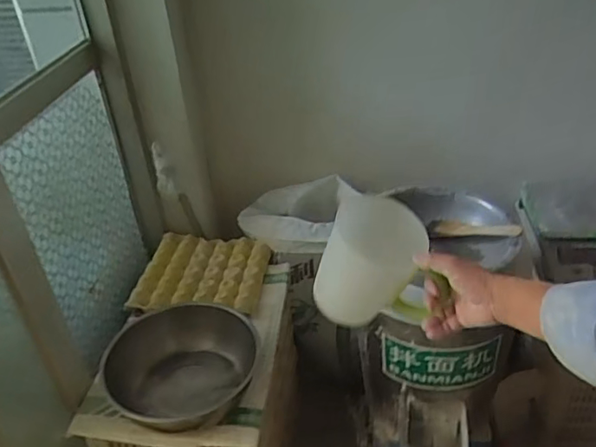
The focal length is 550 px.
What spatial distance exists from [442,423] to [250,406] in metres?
0.41

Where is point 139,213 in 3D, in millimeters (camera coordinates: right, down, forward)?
(-425, -27, 1484)

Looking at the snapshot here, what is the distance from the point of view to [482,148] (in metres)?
1.47

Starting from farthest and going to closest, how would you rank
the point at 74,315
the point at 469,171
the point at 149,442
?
the point at 469,171, the point at 74,315, the point at 149,442

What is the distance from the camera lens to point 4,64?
4.824ft

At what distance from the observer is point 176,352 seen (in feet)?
3.56

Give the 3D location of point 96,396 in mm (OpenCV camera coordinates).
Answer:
(-389, 334, 1072)

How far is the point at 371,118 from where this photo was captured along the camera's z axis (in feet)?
4.49

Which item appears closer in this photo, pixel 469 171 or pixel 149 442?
pixel 149 442

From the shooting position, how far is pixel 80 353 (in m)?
1.16

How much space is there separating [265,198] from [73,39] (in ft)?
1.94

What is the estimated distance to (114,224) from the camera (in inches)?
53.27

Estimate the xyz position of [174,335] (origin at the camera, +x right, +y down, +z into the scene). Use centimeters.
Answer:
(-24.2, 22.0, 108.9)

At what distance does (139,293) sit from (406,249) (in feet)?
2.49

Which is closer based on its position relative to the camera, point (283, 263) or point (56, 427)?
point (56, 427)

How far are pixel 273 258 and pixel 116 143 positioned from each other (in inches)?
18.57

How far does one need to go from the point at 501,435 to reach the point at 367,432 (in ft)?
1.35

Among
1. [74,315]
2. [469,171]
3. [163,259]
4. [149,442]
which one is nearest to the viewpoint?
[149,442]

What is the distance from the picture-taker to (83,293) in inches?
46.98

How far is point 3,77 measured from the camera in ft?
4.97

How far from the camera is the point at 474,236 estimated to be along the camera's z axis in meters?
1.10

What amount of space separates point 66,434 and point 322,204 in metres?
0.86
